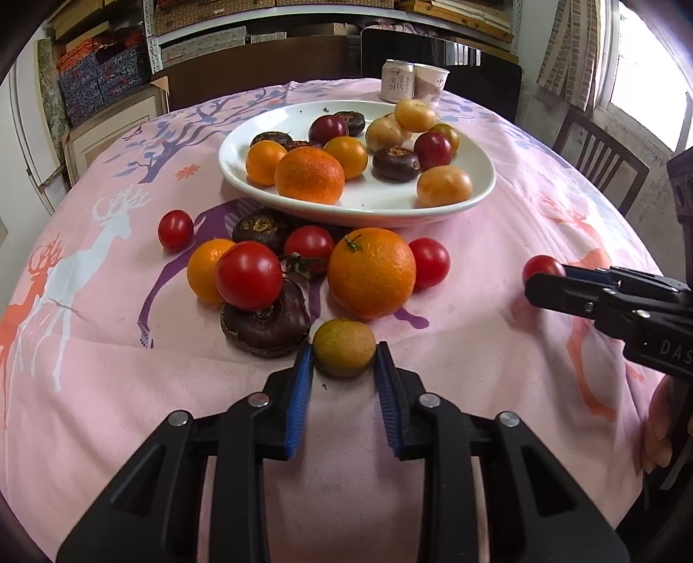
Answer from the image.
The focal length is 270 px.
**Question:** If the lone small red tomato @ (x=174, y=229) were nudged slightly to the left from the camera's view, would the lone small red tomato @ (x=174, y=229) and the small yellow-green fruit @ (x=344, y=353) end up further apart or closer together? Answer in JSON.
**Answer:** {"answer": "further apart"}

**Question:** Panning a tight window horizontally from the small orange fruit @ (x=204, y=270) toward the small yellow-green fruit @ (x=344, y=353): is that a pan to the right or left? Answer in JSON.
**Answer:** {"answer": "right"}

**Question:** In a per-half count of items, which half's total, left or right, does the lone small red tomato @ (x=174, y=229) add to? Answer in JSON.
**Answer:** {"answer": "left"}

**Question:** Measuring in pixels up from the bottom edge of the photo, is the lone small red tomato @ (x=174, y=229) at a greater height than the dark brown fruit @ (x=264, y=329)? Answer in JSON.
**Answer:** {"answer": "yes"}

